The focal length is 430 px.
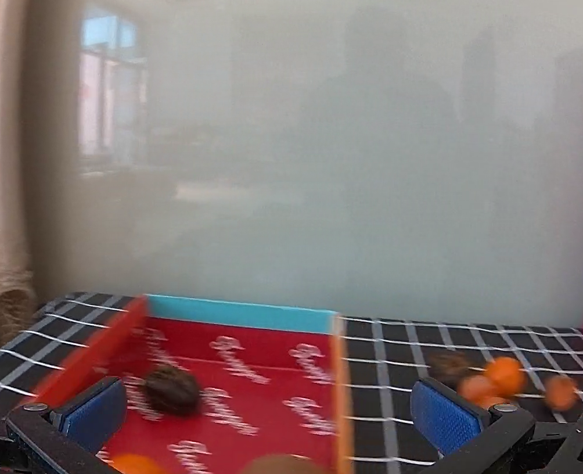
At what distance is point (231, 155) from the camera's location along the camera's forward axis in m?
0.52

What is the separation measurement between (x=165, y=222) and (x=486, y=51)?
45.9 cm

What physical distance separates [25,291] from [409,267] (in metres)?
0.51

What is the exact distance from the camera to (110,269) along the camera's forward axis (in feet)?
1.84

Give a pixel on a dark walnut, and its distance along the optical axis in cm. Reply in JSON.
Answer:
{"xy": [172, 386], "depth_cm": 27.6}

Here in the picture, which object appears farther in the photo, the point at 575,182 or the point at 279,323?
the point at 575,182

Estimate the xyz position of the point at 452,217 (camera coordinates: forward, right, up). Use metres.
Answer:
(0.501, 0.195, 0.026)

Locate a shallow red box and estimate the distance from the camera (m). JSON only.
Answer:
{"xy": [246, 367], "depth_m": 0.359}

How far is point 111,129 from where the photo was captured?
1.721 ft

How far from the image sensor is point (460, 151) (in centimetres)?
48.7

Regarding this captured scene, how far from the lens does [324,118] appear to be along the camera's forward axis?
1.634ft

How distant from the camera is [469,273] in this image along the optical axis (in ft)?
1.68

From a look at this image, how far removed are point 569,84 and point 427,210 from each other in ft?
0.86

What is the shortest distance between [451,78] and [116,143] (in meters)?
0.43

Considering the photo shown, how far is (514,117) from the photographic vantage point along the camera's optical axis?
1.542 feet

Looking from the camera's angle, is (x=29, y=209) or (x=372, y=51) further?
(x=29, y=209)

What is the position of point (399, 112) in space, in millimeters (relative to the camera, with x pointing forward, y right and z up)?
(486, 128, 148)

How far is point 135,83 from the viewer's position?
51.0 cm

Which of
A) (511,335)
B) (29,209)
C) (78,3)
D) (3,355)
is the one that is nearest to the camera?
(3,355)
